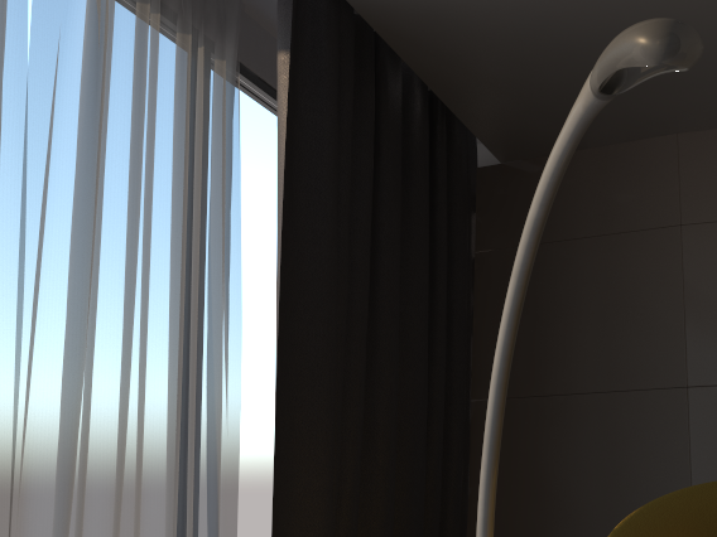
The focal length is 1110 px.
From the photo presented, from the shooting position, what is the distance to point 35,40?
117 inches

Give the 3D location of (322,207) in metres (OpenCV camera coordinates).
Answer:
(-0.11, -0.19, 3.57)

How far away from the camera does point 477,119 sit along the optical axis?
4601 mm

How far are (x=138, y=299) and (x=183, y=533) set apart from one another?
721 millimetres

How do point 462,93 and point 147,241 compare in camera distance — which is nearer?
point 147,241

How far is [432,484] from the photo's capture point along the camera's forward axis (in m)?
4.51

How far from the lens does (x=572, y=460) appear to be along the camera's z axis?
4.73m

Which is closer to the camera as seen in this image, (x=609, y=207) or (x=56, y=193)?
(x=56, y=193)

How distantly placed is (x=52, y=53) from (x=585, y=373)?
266 centimetres

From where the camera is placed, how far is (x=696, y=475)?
4.38m

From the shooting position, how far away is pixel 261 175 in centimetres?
425

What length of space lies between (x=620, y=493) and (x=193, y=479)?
6.30 feet

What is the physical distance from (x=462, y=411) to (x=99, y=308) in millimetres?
2004

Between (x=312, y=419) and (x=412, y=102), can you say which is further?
(x=412, y=102)

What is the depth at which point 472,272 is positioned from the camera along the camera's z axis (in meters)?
5.18

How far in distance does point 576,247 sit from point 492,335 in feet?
1.86

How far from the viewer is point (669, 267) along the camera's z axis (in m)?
4.60

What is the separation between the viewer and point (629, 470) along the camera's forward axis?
456cm

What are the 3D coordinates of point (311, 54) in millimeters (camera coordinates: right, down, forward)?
(-142, -683, 3672)

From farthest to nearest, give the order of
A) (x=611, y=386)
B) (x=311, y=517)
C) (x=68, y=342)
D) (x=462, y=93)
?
(x=611, y=386) → (x=462, y=93) → (x=311, y=517) → (x=68, y=342)

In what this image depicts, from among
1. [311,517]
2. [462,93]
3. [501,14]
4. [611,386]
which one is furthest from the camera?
[611,386]

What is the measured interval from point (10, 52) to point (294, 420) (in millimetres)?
1262

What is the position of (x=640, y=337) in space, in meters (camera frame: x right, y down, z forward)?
(1.20, 0.29, 4.63)
